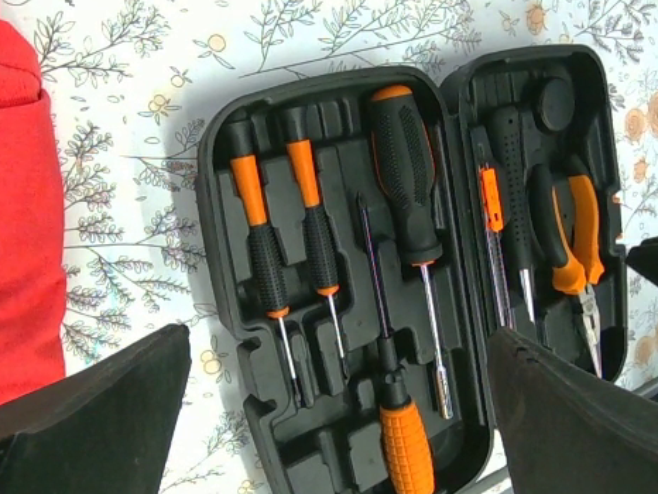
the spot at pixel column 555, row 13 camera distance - 386 millimeters.
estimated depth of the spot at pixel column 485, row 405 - 339 millimeters.
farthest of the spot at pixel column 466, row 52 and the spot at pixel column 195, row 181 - The spot at pixel column 466, row 52.
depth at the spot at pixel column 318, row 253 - 272 millimeters.
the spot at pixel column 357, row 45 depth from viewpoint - 306 millimeters.
